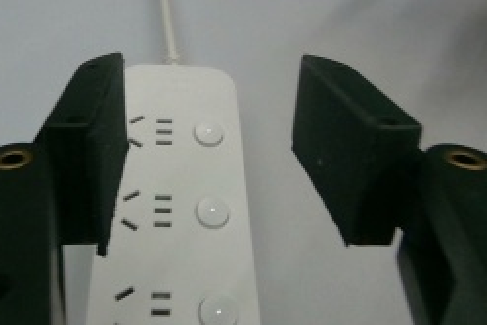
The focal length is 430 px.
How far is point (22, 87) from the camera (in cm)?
26.5
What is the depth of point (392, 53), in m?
0.30
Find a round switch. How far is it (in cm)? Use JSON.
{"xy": [208, 134], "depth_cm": 21.5}
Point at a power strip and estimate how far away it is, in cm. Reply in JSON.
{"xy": [175, 277], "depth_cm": 17.4}
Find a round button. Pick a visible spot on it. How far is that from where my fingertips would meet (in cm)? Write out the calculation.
Where the fingertips would meet: pixel (219, 115), depth ≈ 11.2 cm
Round button: pixel (218, 308), depth ≈ 16.7 cm
Forward = object depth - fingertip depth = 16.7 - 11.2 = 5.5 cm
Right of the fingertips ≈ 0.4 cm
Down from the fingertips ≈ 7.7 cm
Total distance = √(forward² + right² + down²) = √(5.5² + 0.4² + 7.7²) = 9.5 cm
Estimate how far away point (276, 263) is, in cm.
20.9
